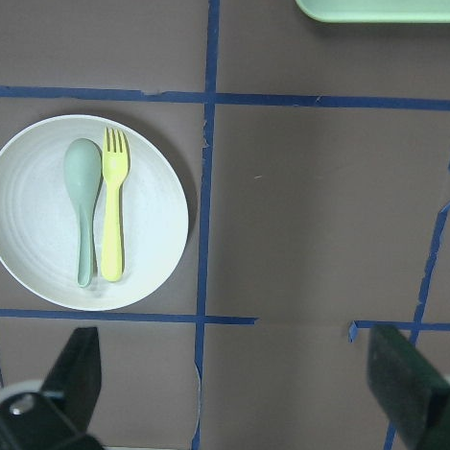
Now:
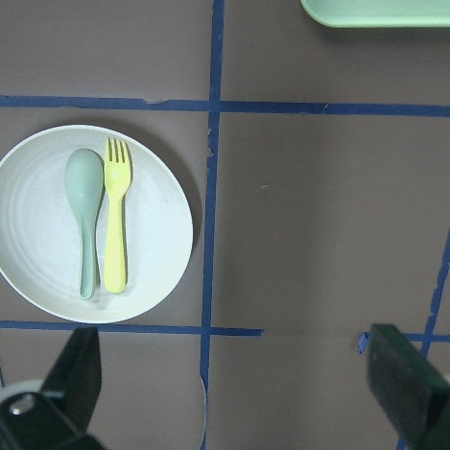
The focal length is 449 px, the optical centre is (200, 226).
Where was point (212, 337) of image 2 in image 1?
[206, 325]
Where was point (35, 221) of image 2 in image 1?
[34, 210]
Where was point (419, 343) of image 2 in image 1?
[408, 332]
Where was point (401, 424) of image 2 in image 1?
on the gripper
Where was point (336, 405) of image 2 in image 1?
[327, 393]
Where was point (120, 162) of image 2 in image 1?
[117, 152]
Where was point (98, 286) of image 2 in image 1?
[95, 274]
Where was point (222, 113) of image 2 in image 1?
[217, 105]
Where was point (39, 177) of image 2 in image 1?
[39, 166]
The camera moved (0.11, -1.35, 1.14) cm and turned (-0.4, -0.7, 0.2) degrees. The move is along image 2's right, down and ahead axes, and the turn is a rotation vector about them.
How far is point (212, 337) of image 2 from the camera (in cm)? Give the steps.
Match in image 1: (206, 325)
Lens distortion: small
Without the rotation = (206, 325) rotated by (0.4, 0.7, -0.2) degrees = (212, 322)
Disparity in y = 322 − 337 = -15 px
Pixels from centre = 322 − 226 = 96 px
Depth = (focal length × move down − pixels from centre × move ahead) / disparity = (449 × (-1.35) − 96 × 1.14) / (-15) = (-606.15 − 109.44) / (-15) = -715.59 / (-15) = 47.7 cm
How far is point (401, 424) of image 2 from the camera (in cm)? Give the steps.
Match in image 1: it moves with the camera, so can't triangulate
Estimated depth ≈ 12.0 cm
